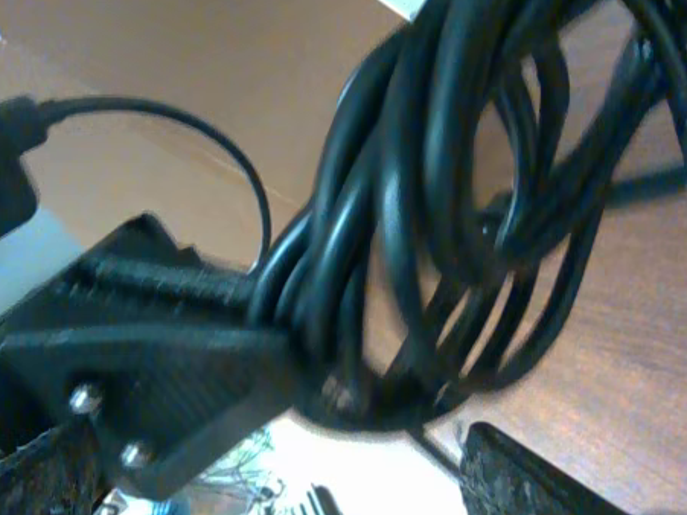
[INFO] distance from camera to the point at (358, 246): 3 inches.
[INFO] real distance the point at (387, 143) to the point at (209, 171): 33 inches.
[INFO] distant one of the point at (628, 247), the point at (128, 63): The point at (128, 63).
